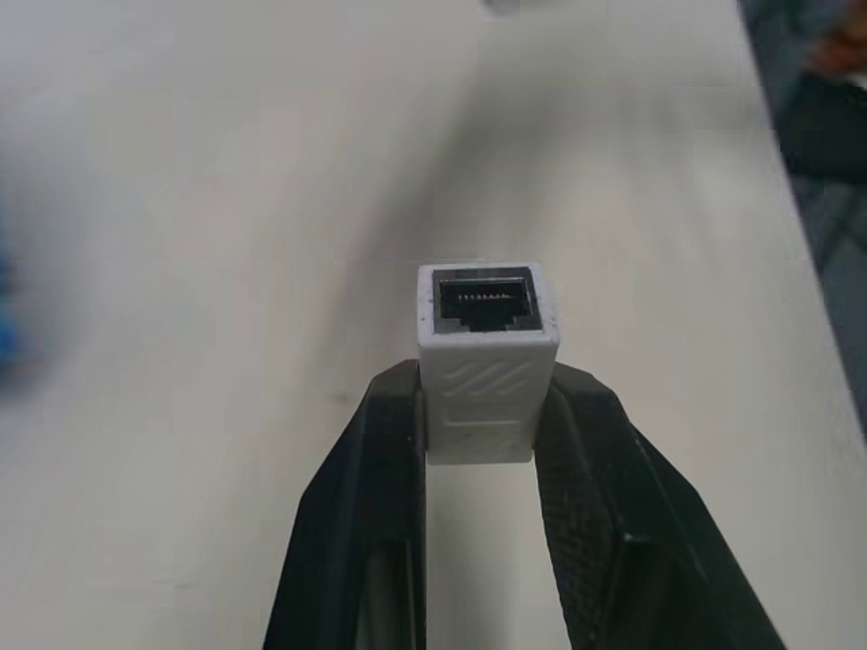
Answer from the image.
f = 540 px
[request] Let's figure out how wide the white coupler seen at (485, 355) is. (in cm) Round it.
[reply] The white coupler seen at (485, 355) has a width of 2 cm.
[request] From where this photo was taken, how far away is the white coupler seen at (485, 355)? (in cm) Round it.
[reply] In camera coordinates, the white coupler seen at (485, 355) has a depth of 8 cm.
